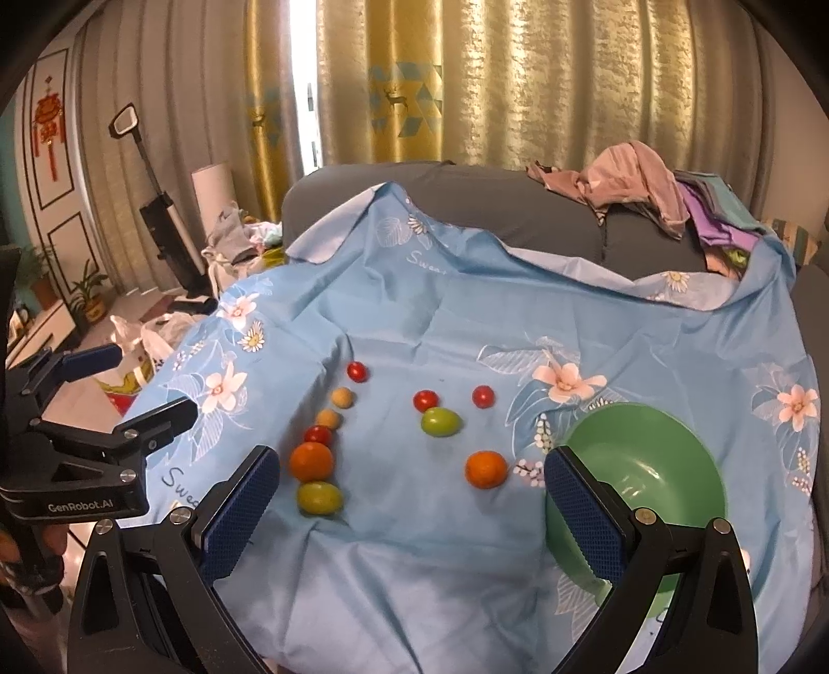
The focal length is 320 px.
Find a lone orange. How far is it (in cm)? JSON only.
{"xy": [485, 469], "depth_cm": 28.8}
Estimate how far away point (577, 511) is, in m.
0.08
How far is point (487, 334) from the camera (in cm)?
47.9
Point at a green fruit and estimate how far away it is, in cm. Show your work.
Position in the image: (441, 421)
Opposite edges: (420, 422), (462, 422)
Apparent size = 462 - 420 = 42 px
True size ≈ 4.8 cm
Distance = focal length * true size / apparent size = 320 * 4.8 / 42 = 36.6 cm
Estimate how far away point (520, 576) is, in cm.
20.8
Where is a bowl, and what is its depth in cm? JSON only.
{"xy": [674, 457], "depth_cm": 26.1}
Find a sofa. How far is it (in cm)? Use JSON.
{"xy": [492, 192], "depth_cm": 60.1}
